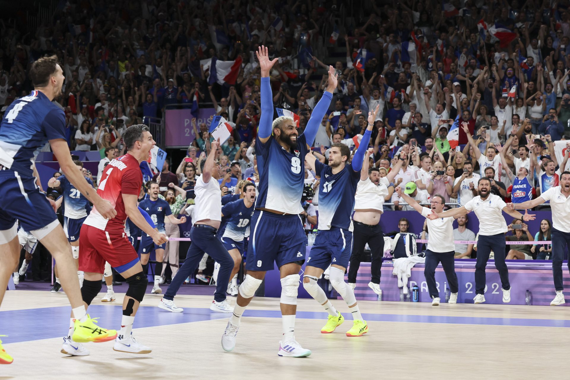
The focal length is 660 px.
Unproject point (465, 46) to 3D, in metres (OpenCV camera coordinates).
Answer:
(5.11, -4.05, 18.70)

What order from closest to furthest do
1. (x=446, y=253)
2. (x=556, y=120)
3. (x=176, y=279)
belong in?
(x=176, y=279) < (x=446, y=253) < (x=556, y=120)

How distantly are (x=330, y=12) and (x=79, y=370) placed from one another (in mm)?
19248

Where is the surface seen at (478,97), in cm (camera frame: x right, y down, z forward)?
(495, -236, 1691)

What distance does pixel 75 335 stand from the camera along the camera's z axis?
5461mm

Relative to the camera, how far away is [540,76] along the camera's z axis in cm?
1700

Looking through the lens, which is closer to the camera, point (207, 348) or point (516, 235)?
point (207, 348)

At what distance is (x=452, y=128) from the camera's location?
16422 mm

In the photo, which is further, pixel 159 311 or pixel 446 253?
pixel 446 253

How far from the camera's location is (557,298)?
12.4 metres

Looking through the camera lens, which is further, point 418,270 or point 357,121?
point 357,121

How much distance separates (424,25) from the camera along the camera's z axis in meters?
20.5

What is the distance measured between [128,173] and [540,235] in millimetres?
10201

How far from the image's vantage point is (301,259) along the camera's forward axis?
620 cm

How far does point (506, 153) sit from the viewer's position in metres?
15.3

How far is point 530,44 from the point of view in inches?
705

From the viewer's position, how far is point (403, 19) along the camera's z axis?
67.8 ft

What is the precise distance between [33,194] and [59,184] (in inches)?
334

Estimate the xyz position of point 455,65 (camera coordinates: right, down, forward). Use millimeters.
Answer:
(4729, -3459, 18375)

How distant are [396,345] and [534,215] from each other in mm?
6263

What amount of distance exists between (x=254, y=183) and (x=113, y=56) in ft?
45.3

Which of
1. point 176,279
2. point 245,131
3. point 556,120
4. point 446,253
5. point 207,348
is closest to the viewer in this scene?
point 207,348

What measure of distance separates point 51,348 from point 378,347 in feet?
10.6
